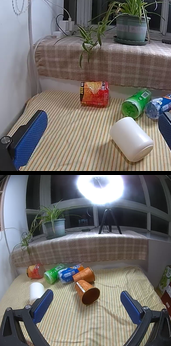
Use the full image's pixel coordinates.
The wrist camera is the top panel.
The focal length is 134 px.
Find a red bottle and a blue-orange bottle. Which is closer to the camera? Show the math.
Red bottle: at (94, 94), depth: about 43.4 cm
Blue-orange bottle: at (163, 105), depth: about 38.1 cm
Depths: 38.1 < 43.4
Answer: blue-orange bottle
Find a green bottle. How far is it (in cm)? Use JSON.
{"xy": [136, 103], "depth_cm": 38.8}
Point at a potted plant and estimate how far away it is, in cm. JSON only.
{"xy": [131, 28], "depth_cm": 49.4}
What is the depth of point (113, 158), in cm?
27.7
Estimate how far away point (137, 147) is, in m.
0.24
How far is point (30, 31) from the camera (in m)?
0.46
